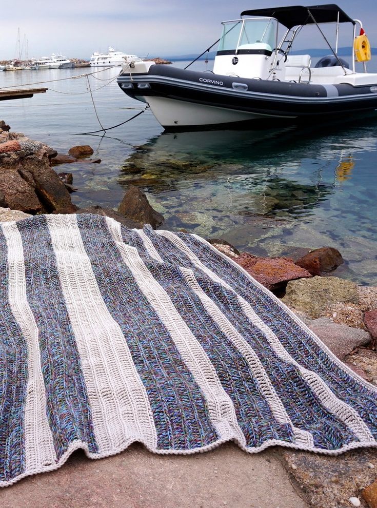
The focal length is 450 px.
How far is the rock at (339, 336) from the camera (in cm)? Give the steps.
Endpoints: (313, 319), (347, 355)
Actual size ≈ 23.3 cm
Size in pixels = √((347 - 313)² + (355 - 319)²) = 50 px
Depth = focal length · actual size / size in pixels = 450 · 23.3 / 50 = 209.7 cm
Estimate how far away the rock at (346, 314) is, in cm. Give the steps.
Endpoints: (322, 314), (364, 326)
Actual size ≈ 24.7 cm
Size in pixels = √((364 - 322)² + (326 - 314)²) = 44 px
Depth = focal length · actual size / size in pixels = 450 · 24.7 / 44 = 252.6 cm
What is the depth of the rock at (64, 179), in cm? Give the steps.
Endpoints: (58, 175), (72, 175)
Actual size ≈ 22.6 cm
Size in pixels = 72 - 58 = 14 px
Depth = focal length · actual size / size in pixels = 450 · 22.6 / 14 = 726.4 cm
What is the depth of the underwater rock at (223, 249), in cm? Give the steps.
Endpoints: (211, 238), (237, 257)
Actual size ≈ 26.1 cm
Size in pixels = √((237 - 211)² + (257 - 238)²) = 32 px
Depth = focal length · actual size / size in pixels = 450 · 26.1 / 32 = 367.0 cm
